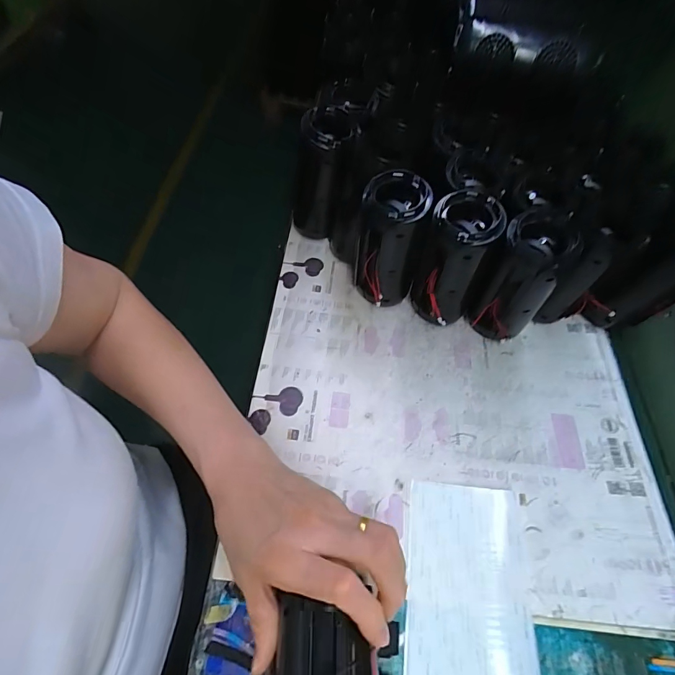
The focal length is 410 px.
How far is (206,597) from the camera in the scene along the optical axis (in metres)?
0.31

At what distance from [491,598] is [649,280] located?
337 mm

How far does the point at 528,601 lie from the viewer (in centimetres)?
32.5

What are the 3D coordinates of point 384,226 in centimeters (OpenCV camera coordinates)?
(4.2, -9.9, 36.8)

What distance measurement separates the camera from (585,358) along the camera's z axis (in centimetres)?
45.6

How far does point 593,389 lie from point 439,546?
24.0cm

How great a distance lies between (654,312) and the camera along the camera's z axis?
44.7cm

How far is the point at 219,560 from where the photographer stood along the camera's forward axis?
0.32 m

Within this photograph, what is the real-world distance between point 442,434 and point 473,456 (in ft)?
0.11

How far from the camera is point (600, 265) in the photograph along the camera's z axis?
1.221 ft

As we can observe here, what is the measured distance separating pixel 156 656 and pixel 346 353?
30.9 cm

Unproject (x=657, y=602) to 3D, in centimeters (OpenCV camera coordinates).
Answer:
(25.6, 21.2, 33.0)

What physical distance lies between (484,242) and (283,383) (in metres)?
0.23

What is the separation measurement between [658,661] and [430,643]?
17.6 cm

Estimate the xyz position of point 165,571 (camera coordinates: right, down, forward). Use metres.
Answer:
(-0.152, 0.207, 0.363)

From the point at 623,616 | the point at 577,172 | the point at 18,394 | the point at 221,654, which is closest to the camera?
the point at 18,394

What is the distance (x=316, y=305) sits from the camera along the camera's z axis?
1.549 ft

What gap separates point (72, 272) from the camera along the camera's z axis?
0.31 metres

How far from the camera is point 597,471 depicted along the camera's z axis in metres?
0.39

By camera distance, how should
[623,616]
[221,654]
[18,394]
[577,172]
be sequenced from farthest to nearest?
[577,172]
[623,616]
[221,654]
[18,394]

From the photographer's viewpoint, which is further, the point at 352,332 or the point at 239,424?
the point at 352,332

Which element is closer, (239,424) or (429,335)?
(239,424)

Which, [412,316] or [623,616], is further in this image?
[412,316]
